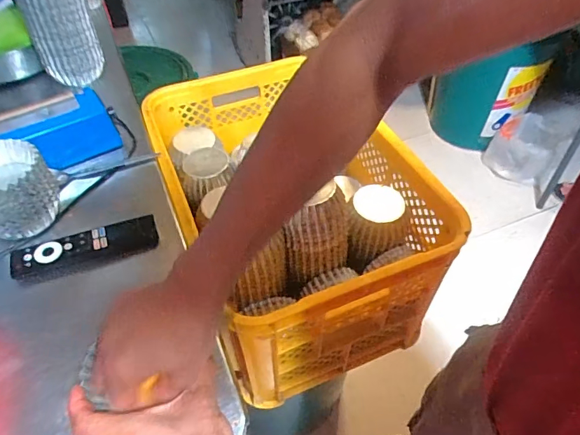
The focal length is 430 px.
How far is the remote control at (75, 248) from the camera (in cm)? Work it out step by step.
Edges: (10, 271), (157, 231)
Physical size parallel to the image plane ~ 18.6 cm
Apparent size = sqrt((157 - 10)**2 + (271 - 231)**2) = 152 px
Distance = focal length * physical size / apparent size = 430 * 18.6 / 152 = 52.6 cm
